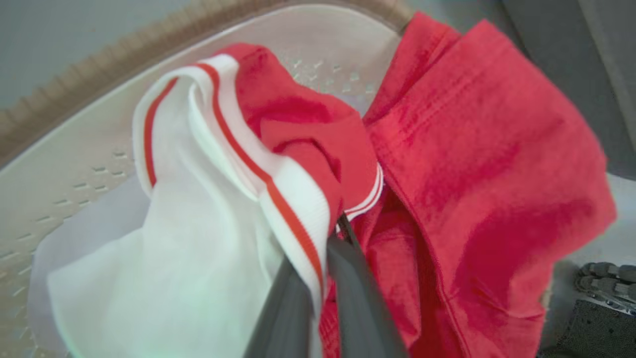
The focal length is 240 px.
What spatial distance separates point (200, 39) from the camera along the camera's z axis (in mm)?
103

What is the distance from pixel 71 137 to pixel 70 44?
172mm

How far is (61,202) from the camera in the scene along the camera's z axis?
4.70 inches

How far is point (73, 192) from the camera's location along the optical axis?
0.393ft

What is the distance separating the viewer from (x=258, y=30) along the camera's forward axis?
112 millimetres

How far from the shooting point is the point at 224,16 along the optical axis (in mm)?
100

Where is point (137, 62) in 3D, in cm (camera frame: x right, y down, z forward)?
(-7.5, -5.3, 9.7)

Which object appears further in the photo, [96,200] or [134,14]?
[134,14]

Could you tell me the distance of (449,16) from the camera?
293 millimetres

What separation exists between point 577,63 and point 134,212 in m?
0.413

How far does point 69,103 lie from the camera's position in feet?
0.296

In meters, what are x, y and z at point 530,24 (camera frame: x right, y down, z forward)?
(0.233, -0.181, 0.248)

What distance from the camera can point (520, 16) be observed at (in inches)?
9.96

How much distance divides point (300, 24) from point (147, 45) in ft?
0.221

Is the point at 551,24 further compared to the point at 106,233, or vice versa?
the point at 551,24

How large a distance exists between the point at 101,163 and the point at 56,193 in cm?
2.5

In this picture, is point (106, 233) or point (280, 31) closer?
point (280, 31)
